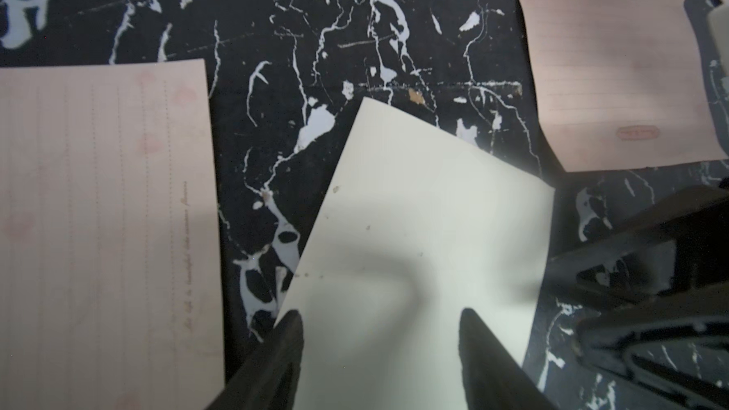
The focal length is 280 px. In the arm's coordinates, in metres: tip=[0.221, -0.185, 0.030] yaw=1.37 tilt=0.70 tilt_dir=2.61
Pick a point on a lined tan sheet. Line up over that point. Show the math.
Lined tan sheet: at (110, 339)
Spot straight below the gripper: (376, 316)
Gap right in the image: about -0.089 m
Gap up in the image: about -0.004 m
Image right, in the arm's axes = (cos(yaw), sin(yaw)) = (cos(1.37), sin(1.37)) = (0.199, 0.980)
Image up, in the arm's axes = (-sin(yaw), cos(yaw)) = (-0.980, 0.199)
Move = gap right * image right + gap up * image up = -0.089 * (0.199, 0.980) + (-0.004) * (-0.980, 0.199) = (-0.014, -0.088) m
Goal = tip + move = (0.221, -0.185) + (-0.014, -0.088) = (0.207, -0.273) m
Length of the move = sqrt((-0.014)^2 + (-0.088)^2) = 0.089 m
Lined up before the move (within 0.02 m)? 0.089 >= 0.02, so no
